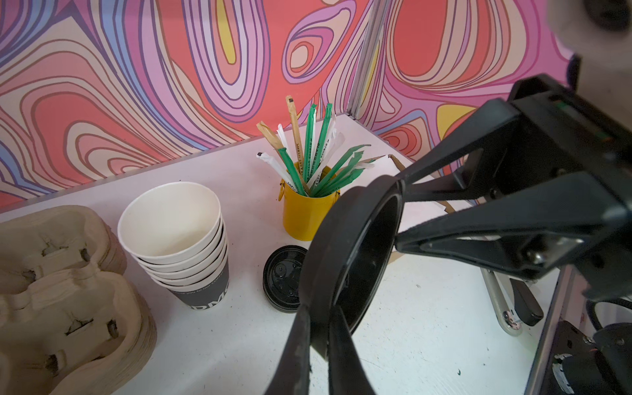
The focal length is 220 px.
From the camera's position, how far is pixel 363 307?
14.8 cm

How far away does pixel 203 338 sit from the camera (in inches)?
11.94

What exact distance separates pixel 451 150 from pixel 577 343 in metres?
0.515

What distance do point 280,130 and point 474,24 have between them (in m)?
0.531

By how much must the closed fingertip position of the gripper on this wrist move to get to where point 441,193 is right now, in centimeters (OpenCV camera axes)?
(8.4, -5.1, 5.3)

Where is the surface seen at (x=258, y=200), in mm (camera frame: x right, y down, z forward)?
(-127, 12, 481)

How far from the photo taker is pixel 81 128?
41.0 cm

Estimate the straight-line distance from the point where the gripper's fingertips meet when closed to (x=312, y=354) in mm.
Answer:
267

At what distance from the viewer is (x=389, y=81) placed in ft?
2.375

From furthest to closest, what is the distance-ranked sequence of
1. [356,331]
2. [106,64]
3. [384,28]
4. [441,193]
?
[384,28]
[106,64]
[356,331]
[441,193]

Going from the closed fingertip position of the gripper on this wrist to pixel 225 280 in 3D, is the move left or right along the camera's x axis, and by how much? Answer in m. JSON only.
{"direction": "left", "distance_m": 0.126}

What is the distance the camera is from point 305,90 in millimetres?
690

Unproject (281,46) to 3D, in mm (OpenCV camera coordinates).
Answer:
(-90, -356, 568)

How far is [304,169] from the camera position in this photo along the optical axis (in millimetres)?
404

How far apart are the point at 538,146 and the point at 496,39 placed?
0.560 metres

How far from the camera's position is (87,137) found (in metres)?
0.422

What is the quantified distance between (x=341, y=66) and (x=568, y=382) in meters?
0.816

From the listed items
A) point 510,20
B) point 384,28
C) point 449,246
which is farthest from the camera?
point 384,28

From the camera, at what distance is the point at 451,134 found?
0.132m

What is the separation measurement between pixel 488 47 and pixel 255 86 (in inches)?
22.24

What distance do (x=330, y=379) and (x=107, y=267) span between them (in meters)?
0.327

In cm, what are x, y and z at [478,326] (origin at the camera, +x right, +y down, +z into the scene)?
(27.4, 20.9, 37.4)

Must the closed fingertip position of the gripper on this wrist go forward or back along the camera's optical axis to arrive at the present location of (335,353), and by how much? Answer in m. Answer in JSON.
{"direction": "back", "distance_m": 0.026}

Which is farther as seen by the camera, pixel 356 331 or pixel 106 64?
pixel 106 64

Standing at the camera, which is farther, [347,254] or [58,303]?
[58,303]

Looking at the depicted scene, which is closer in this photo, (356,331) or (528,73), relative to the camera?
(356,331)

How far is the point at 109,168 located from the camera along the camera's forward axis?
18.54 inches
